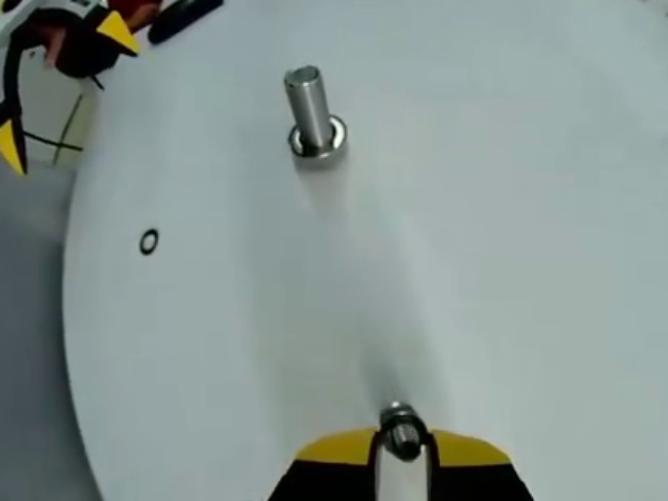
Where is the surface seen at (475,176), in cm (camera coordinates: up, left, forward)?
(4.7, -8.5, 18.4)

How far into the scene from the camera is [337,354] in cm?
16.0

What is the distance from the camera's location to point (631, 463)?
0.104 m

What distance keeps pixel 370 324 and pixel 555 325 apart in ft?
0.343

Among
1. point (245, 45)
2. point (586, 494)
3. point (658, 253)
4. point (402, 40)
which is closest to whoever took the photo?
point (586, 494)

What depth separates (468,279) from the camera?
6.41 inches

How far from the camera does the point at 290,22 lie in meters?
0.274

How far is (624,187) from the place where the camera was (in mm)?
168

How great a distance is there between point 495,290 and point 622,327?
9.4 centimetres

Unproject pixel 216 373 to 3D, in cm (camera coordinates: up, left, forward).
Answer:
(-6.6, 6.8, 16.6)

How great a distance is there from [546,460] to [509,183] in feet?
0.552

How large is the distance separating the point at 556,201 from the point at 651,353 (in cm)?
12.3

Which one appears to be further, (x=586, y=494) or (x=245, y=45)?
(x=245, y=45)

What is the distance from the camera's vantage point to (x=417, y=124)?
0.666 ft

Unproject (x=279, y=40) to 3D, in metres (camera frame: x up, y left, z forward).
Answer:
(0.201, 0.060, 0.263)

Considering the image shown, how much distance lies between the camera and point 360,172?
0.195 metres

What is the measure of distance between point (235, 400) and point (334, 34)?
0.983 feet

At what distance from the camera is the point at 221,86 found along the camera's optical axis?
0.814ft

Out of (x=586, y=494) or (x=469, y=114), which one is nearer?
(x=586, y=494)

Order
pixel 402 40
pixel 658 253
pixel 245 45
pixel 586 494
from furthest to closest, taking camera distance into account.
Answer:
pixel 245 45 → pixel 402 40 → pixel 658 253 → pixel 586 494

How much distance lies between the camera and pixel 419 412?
143mm

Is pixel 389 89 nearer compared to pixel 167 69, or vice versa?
pixel 389 89

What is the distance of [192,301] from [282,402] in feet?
0.265
